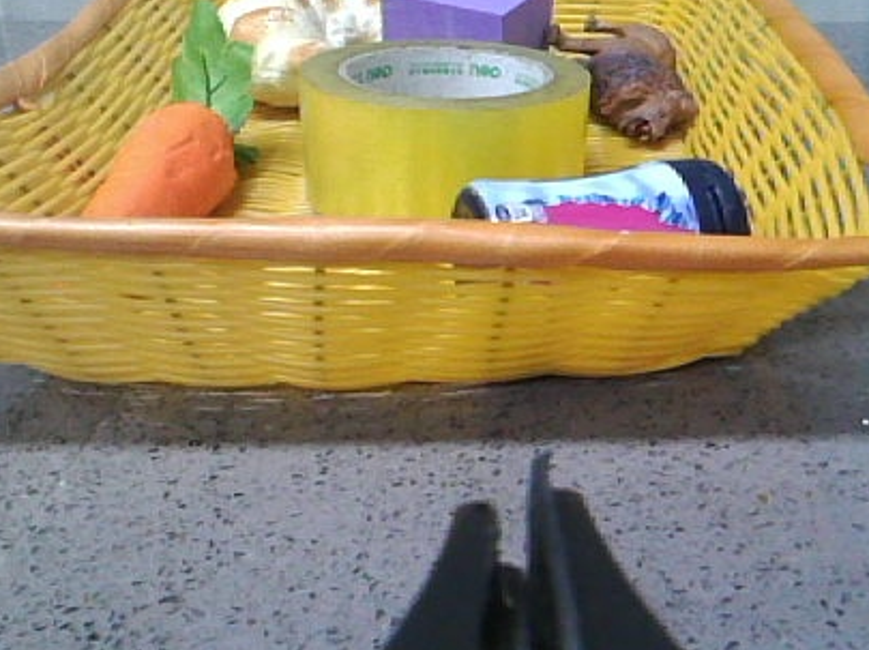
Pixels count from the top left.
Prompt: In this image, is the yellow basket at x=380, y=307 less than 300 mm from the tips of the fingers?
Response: Yes

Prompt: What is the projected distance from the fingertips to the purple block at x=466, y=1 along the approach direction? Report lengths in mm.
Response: 375 mm

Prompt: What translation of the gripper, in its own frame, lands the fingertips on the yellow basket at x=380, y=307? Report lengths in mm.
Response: Left 34 mm, down 25 mm and forward 145 mm

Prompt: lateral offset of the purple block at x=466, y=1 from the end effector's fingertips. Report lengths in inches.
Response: Left 0.8 in

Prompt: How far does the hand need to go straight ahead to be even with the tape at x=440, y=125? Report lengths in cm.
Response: 25.6 cm

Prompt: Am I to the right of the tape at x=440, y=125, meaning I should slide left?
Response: Yes

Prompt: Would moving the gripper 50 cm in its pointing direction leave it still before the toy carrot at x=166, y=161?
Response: No

